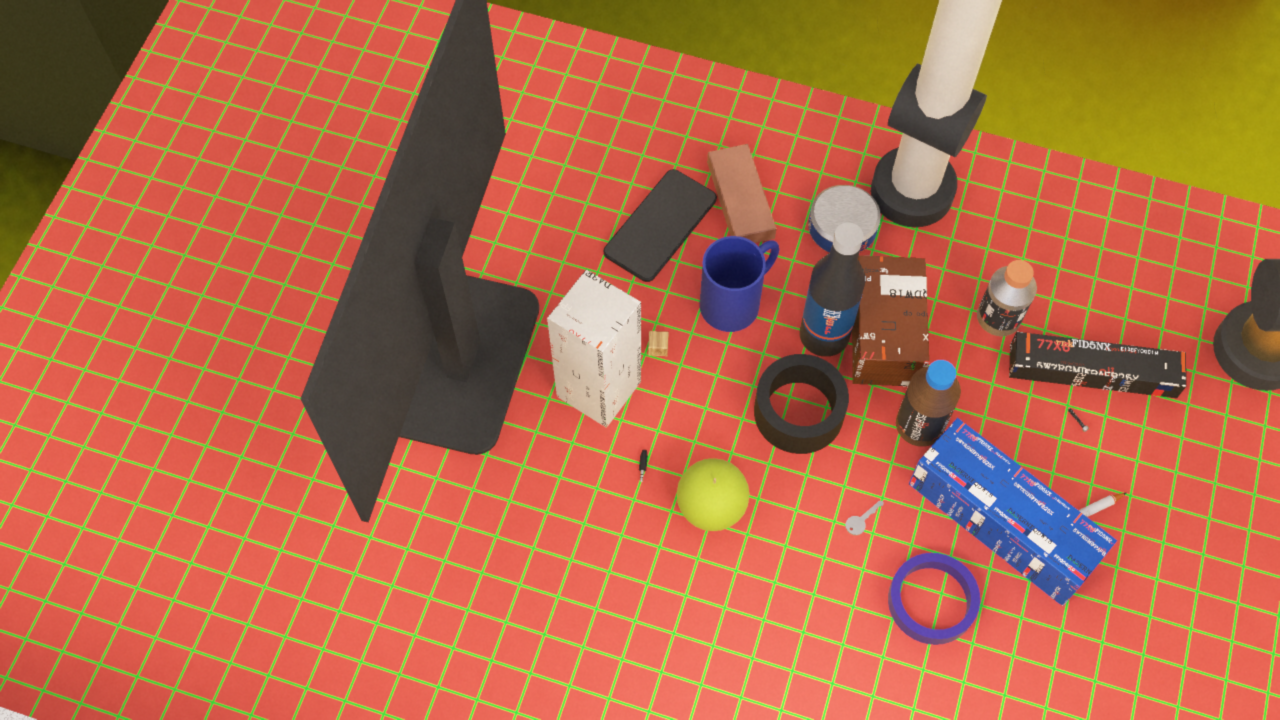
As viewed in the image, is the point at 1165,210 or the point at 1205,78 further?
the point at 1205,78

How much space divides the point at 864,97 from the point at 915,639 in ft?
4.77

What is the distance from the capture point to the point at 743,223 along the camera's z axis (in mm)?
1807

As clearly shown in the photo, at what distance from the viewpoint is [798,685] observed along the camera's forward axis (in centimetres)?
158.7

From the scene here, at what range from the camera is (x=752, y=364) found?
1753 mm

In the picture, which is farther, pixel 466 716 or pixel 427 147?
pixel 466 716

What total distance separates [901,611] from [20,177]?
1.92m

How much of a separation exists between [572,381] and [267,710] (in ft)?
1.57

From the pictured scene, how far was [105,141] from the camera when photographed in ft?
6.20

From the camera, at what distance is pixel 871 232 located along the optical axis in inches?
70.58

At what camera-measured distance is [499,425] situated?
1.71m

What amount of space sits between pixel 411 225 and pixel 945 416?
2.032 feet

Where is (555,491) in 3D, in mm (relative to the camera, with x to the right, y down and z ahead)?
(-96, 149, 1684)

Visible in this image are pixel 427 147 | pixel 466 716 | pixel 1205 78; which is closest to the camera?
pixel 427 147

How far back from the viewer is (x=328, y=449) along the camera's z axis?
137.1 cm

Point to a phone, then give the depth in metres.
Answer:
[660,225], 1.827 metres

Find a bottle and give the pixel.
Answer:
(1007,299)

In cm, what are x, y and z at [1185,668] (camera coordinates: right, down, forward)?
(58.5, 33.1, 159.5)

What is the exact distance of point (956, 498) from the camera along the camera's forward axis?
162.2 cm
